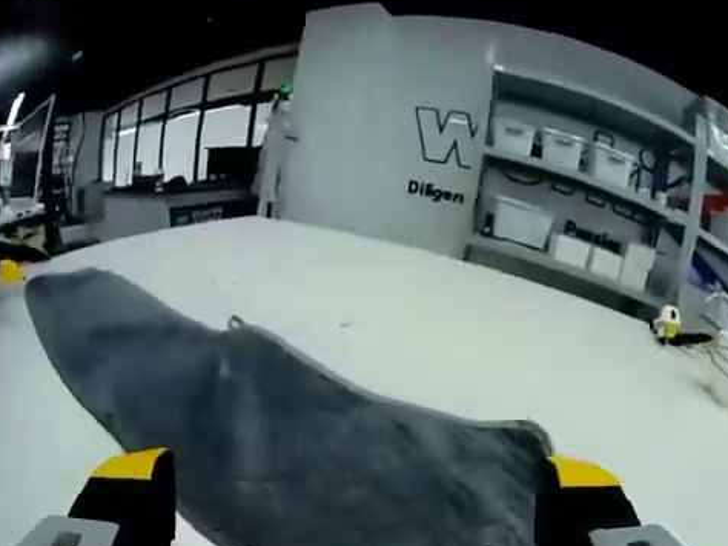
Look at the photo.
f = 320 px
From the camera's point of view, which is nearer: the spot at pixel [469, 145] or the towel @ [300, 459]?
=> the towel @ [300, 459]
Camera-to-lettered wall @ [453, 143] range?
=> approximately 241 centimeters
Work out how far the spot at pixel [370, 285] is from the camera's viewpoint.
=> approximately 58 centimeters
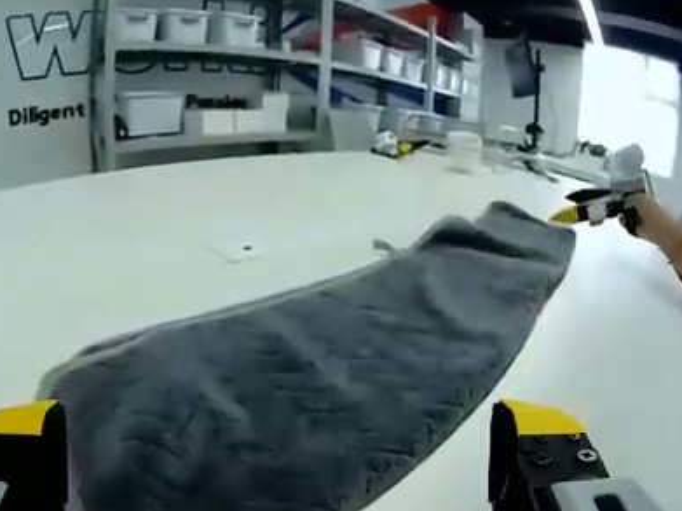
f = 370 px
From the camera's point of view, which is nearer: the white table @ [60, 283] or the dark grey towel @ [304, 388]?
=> the dark grey towel
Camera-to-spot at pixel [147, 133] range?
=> approximately 194 centimeters
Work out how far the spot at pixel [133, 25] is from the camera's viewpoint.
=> approximately 155 centimeters
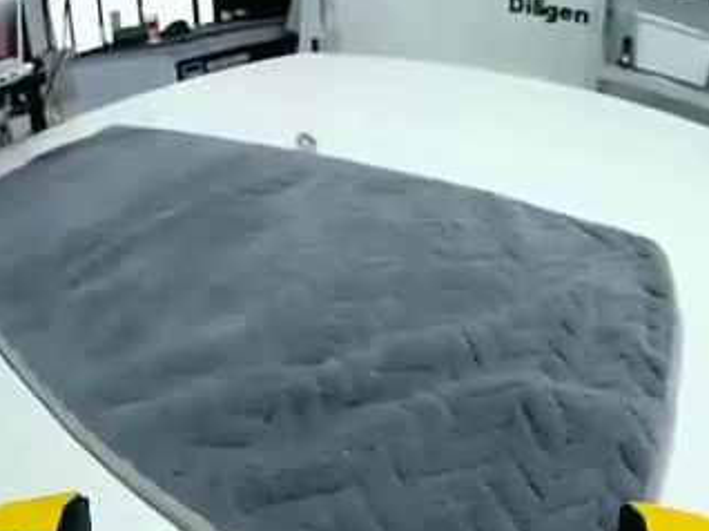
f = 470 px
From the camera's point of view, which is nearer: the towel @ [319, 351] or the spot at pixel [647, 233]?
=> the towel @ [319, 351]
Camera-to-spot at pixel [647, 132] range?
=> approximately 63 centimeters
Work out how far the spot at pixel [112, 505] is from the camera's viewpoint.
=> approximately 15 centimeters
